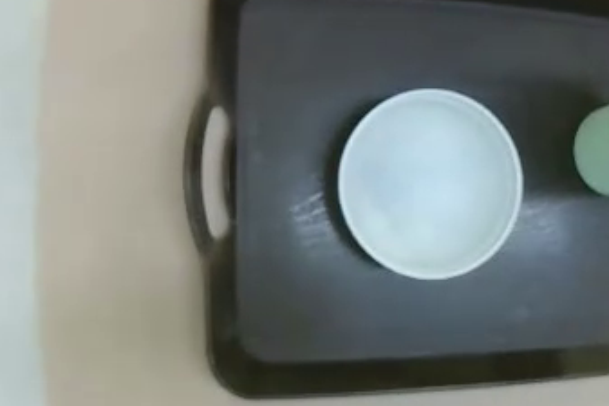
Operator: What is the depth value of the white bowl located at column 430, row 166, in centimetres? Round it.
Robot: 45 centimetres.
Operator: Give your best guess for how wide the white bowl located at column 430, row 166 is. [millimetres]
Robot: 125 millimetres.
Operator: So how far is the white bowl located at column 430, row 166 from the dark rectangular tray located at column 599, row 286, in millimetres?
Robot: 184 millimetres.
